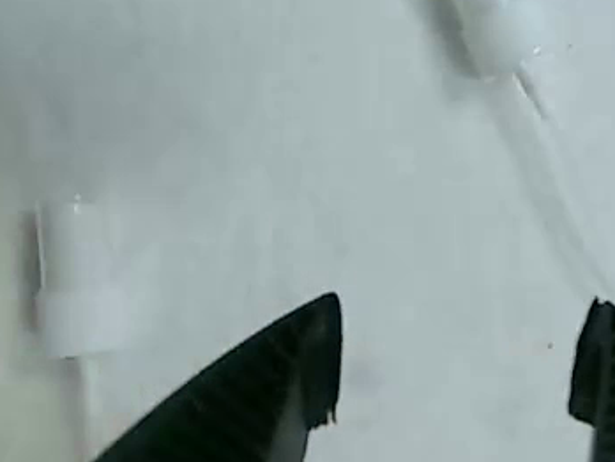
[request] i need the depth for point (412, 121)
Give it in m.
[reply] Around 0.25 metres.
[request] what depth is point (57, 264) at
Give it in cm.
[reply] Around 24 centimetres.
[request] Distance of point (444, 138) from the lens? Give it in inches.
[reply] Around 10 inches.
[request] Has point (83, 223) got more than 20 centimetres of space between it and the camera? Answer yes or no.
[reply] Yes.
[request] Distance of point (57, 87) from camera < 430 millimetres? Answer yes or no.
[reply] Yes.
